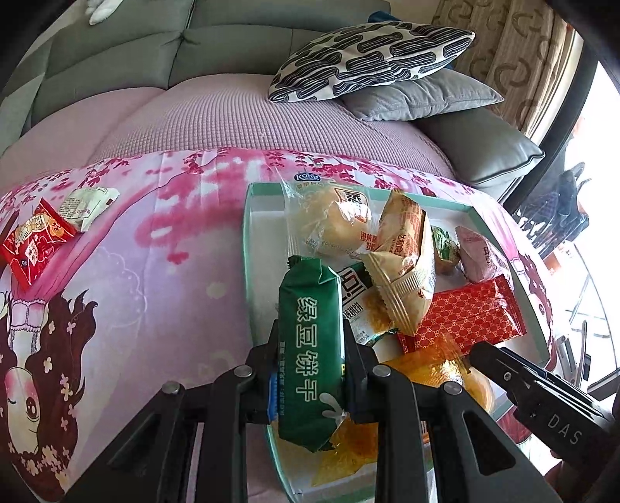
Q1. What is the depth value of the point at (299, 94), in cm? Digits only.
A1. 35.0

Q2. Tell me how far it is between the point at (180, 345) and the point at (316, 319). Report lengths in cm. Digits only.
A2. 9.8

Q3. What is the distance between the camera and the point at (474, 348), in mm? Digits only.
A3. 122

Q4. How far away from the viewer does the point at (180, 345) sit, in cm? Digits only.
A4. 12.9

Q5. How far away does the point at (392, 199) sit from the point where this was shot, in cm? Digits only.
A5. 17.2

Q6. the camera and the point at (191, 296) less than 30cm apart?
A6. Yes.

